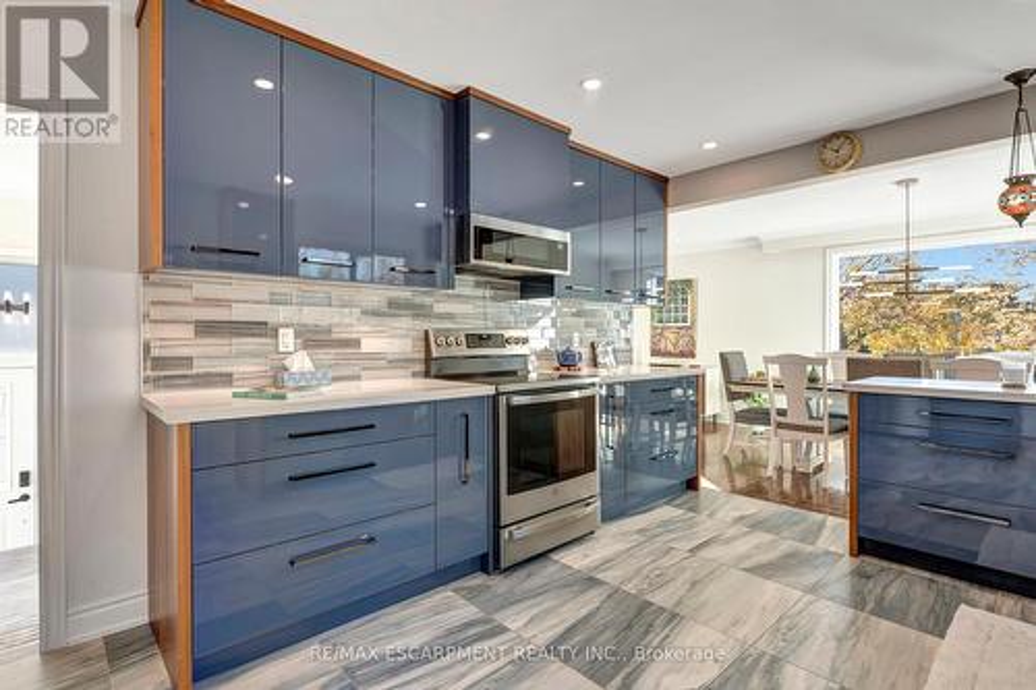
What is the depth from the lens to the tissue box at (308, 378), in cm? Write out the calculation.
Edge pixels: (278, 380), (331, 377)
Real size parallel to the image plane ≈ 21.6 cm
Apparent size = √((331 − 278)² + (380 − 377)²) = 53 px
Focal length ≈ 520 px
Distance = focal length × real size / apparent size = 520 × 21.6 / 53 = 211.9 cm
